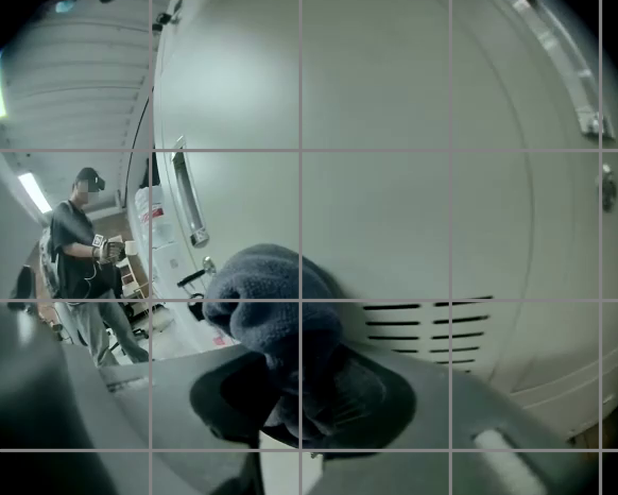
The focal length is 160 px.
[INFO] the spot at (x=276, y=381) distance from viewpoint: 7 centimeters.
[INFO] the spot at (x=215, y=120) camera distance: 9 centimeters.
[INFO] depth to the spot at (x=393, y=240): 7 centimeters.
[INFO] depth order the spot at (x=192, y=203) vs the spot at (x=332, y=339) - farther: The spot at (x=192, y=203).
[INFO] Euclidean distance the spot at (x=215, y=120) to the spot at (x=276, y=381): 18 centimeters.
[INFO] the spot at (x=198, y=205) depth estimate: 13 centimeters.
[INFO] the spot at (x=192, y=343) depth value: 92 centimeters.
